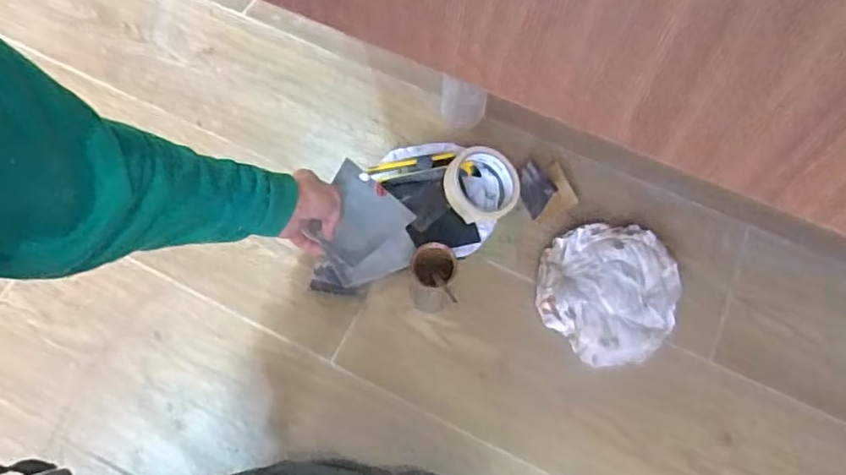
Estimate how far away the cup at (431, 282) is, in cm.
70.7
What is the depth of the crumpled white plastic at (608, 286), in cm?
74.7
